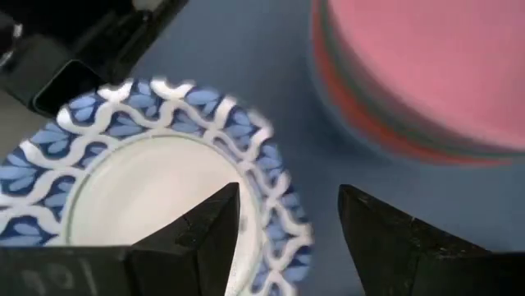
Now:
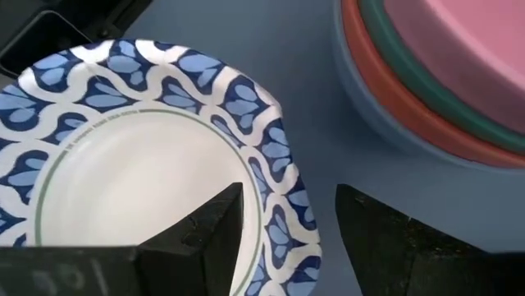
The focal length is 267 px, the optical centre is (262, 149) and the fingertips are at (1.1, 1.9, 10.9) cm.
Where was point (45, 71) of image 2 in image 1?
[78, 111]
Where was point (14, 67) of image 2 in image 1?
[44, 107]
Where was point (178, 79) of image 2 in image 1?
[185, 110]
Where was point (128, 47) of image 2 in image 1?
[144, 87]
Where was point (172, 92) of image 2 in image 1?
[180, 120]
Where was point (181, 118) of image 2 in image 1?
[187, 141]
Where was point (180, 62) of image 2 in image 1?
[187, 97]
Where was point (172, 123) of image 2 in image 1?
[180, 146]
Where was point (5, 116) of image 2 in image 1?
[44, 148]
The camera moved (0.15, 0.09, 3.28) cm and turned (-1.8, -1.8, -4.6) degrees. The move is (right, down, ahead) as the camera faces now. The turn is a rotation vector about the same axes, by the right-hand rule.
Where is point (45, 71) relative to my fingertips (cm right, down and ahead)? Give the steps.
In image 1: (78, 111)
Lens distortion: small
Without the rotation = (78, 111) rotated by (1.8, 1.8, 4.6) degrees = (93, 89)
Disparity in x = 93 - 45 = 48 px
Pixels from centre = 93 - 262 = -169 px
Depth = (focal length * move right - pixels from centre * move ahead) / disparity = (267 * 0.15 - (-169) * 3.28) / 48 = (40.05 - (-554.32)) / 48 = 594.37 / 48 = 12.4 cm
Right of the camera: about -10.3 cm
Down from the camera: about -3.6 cm
Offset = (right, down, depth) - fingertips = (-10.3, -3.6, 12.4) - (1.1, 1.9, 10.9) = (-11.4, -5.5, 1.5) cm
Would closing now pinch that exact spot? no
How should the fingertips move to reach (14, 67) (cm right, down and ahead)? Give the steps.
In image 1: (44, 107)
Lens distortion: small
Without the rotation = (44, 107) rotated by (1.8, 1.8, 4.6) degrees = (61, 83)
Disparity in x = 61 - 14 = 47 px
Pixels from centre = 61 - 262 = -201 px
Depth = (focal length * move right - pixels from centre * move ahead) / disparity = (267 * 0.15 - (-201) * 3.28) / 47 = (40.05 - (-659.28)) / 47 = 699.33 / 47 = 14.9 cm
Right of the camera: about -14.1 cm
Down from the camera: about -4.6 cm
Offset = (right, down, depth) - fingertips = (-14.1, -4.6, 14.9) - (1.1, 1.9, 10.9) = (-15.2, -6.5, 4.0) cm
Would closing now pinch that exact spot? no
